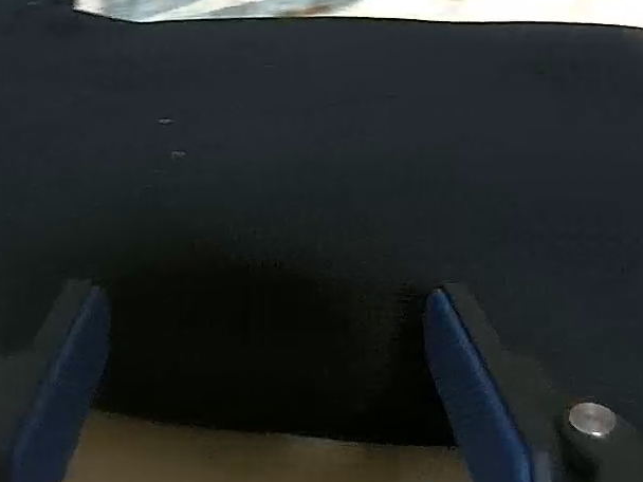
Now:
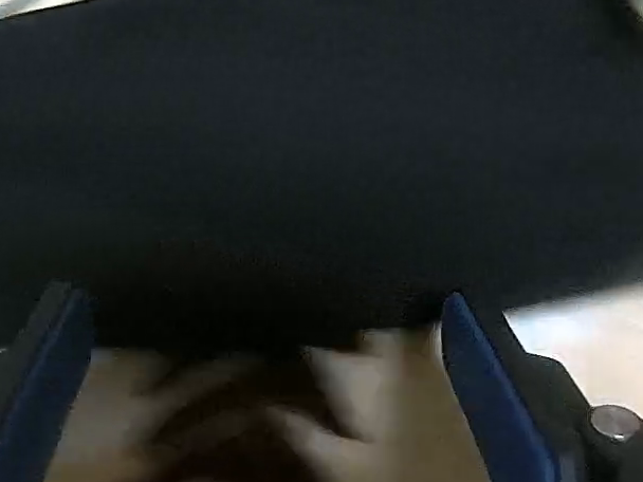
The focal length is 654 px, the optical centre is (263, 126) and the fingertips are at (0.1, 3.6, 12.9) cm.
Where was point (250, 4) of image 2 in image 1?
[641, 75]
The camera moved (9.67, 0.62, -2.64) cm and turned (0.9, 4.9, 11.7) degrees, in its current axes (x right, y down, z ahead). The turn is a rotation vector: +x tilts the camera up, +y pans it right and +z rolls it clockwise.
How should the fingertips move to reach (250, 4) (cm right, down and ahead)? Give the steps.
Match in image 1: (641, 75)
Lens distortion: too large to triangulate
Depth ≈ 18.6 cm
Right of the camera = (x - centre x) × depth / focal length = (250 - 263) × 18.6 / 654 = -0.4 cm
Down from the camera = (y - centre y) × depth / focal length = (4 - 126) × 18.6 / 654 = -3.5 cm
From the fingertips = (right, down, depth) - fingertips = (-0.4, -3.5, 18.6) - (0.1, 3.6, 12.9) = (-0.5, -7.1, 5.7) cm
Between the fingers? no
